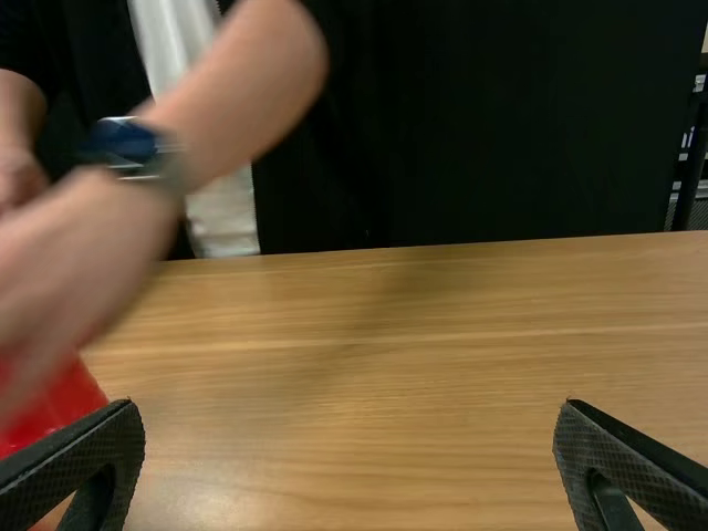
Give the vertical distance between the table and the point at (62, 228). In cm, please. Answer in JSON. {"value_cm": 17.9}
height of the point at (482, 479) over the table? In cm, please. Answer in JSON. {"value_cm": 0.0}
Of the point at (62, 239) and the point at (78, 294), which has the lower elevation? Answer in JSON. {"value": "point at (78, 294)"}
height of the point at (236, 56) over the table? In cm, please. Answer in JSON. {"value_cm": 26.4}
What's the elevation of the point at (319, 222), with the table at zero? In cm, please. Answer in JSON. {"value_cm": 3.2}
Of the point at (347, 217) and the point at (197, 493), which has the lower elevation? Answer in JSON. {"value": "point at (197, 493)"}
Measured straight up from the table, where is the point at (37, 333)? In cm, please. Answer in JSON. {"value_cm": 13.1}
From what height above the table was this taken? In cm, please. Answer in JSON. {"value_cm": 24.8}
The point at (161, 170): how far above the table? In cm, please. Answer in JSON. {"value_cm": 19.8}
